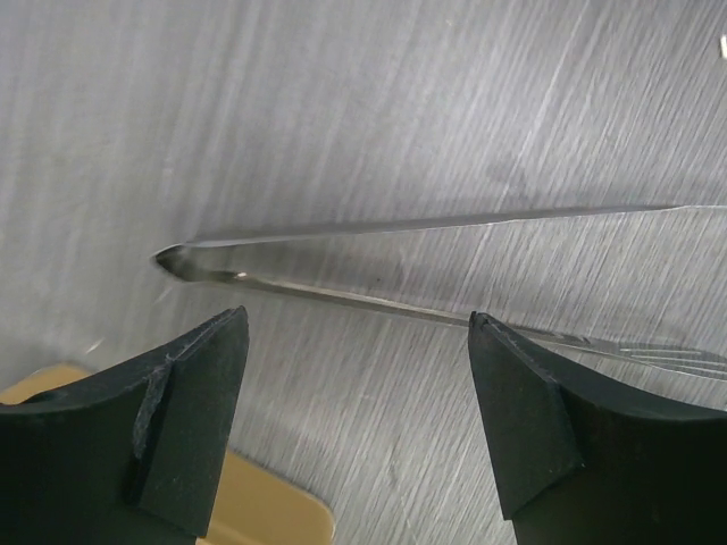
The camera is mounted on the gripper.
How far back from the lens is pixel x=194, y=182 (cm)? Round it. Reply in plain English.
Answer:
Somewhere near 21 cm.
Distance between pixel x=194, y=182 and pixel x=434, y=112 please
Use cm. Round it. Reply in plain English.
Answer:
They're about 12 cm apart.
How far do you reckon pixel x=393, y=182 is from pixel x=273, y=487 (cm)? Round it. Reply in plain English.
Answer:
Looks like 17 cm.
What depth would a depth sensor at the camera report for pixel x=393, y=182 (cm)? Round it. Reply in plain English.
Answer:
That's 21 cm.
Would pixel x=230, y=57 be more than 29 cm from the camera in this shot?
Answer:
No.
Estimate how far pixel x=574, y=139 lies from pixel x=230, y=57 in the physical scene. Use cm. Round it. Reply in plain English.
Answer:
roughly 16 cm
